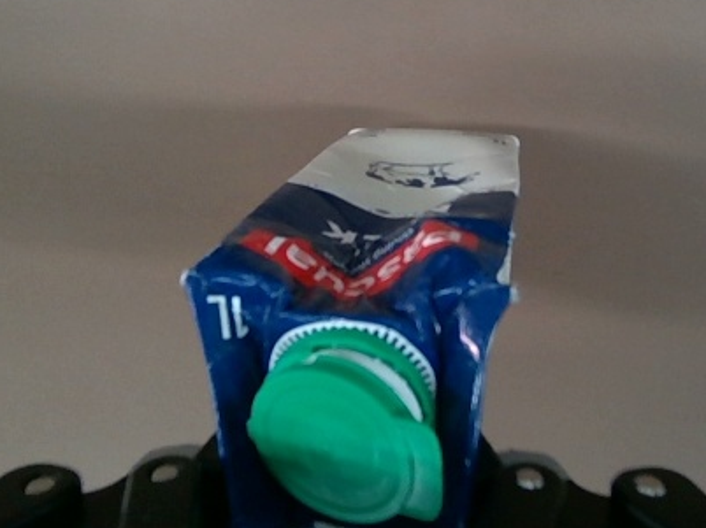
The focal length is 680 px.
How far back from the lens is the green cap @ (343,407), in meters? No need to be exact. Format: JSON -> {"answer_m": 0.10}
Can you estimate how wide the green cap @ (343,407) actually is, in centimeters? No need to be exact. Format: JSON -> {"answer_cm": 3}
